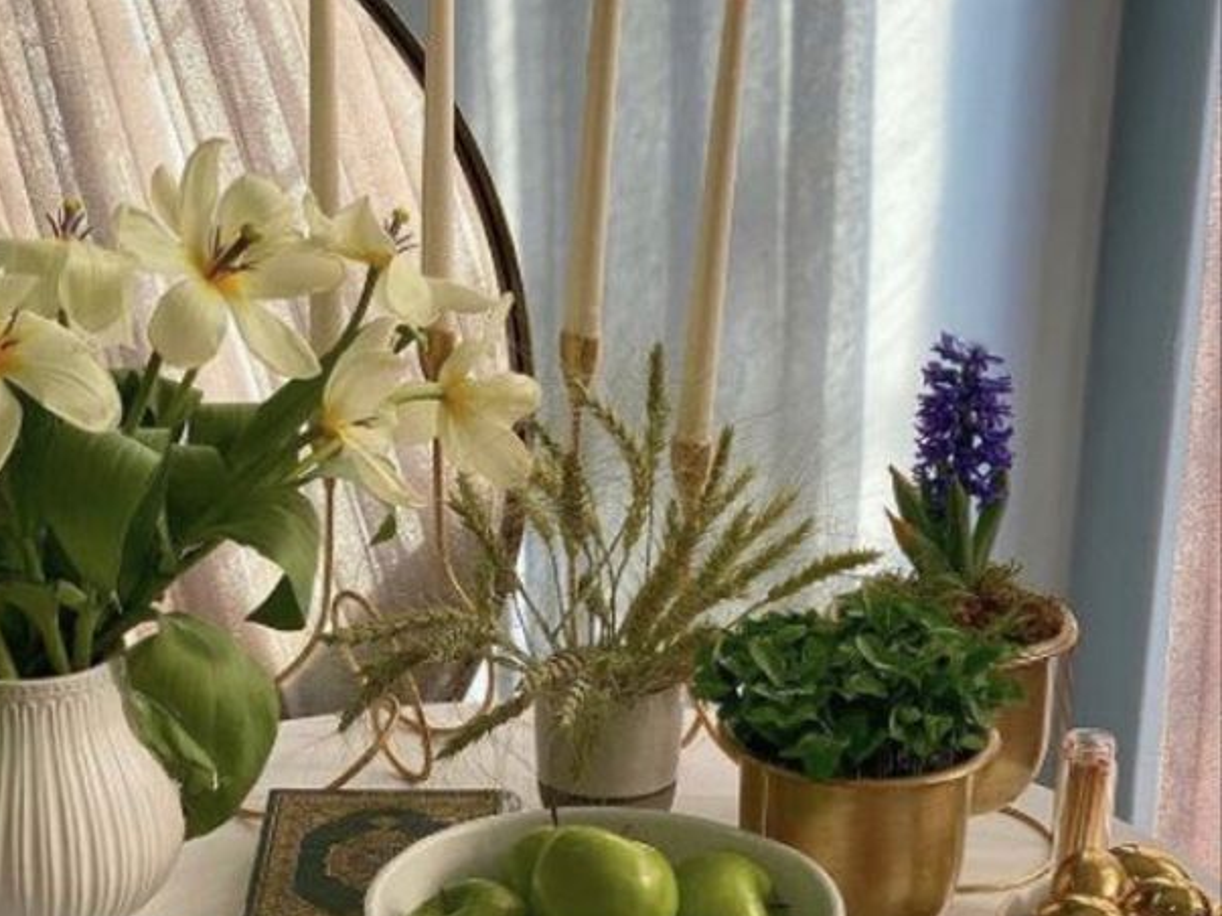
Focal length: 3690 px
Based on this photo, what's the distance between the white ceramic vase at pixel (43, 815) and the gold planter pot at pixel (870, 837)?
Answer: 0.42 meters
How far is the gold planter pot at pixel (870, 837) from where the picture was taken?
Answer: 1.90 meters
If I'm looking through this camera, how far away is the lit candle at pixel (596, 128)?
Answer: 2.00 meters
